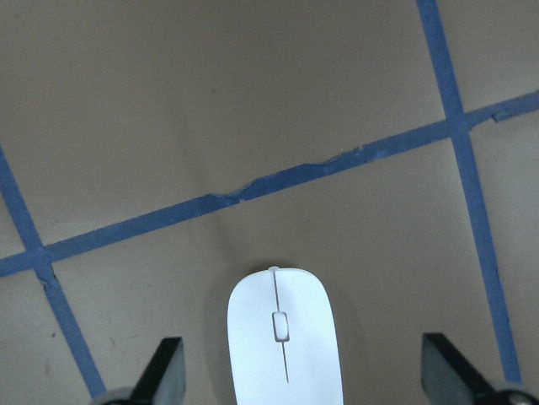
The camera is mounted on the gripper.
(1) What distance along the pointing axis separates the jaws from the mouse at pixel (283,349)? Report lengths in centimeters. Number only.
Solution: 4.2
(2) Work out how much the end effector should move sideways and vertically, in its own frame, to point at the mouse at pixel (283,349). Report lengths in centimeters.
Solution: 0.6 to the left, then 2.4 down
